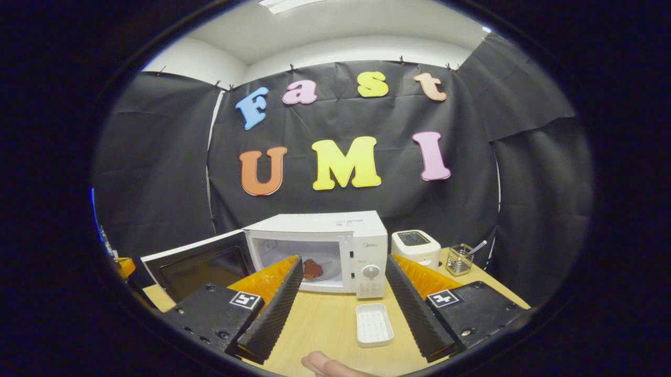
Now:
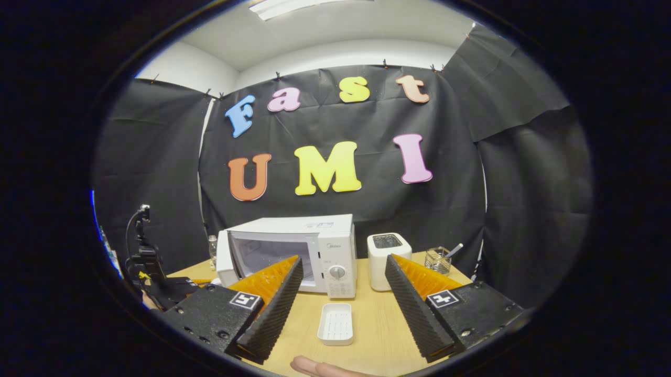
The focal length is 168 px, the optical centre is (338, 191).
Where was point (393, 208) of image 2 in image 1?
[412, 204]
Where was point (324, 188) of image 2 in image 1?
[343, 183]
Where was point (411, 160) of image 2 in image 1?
[430, 157]
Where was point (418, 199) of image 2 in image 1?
[435, 196]
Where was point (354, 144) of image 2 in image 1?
[374, 140]
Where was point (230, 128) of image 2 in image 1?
[241, 120]
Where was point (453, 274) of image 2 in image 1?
[472, 272]
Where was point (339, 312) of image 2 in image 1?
[375, 312]
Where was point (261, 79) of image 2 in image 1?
[273, 71]
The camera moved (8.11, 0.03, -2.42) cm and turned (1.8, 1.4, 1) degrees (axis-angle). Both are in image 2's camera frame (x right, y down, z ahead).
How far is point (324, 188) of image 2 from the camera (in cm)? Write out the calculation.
Match in image 1: (343, 183)
Lens distortion: small
With the camera's turn undone = (343, 183) rotated by (-1.8, -1.4, -1) degrees = (339, 188)
Disparity in x = 339 − 324 = 15 px
Pixels from centre = 339 − 338 = 1 px
Depth = (focal length × move right − pixels from centre × move ahead) / disparity = (168 × 8.11 − 1 × (-2.42)) / 15 = (1362.48 − (-2.42)) / 15 = 1364.9 / 15 = 91.0 cm
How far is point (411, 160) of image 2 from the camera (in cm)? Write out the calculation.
Match in image 1: (430, 157)
Lens distortion: too large to triangulate
Depth ≈ 83.5 cm
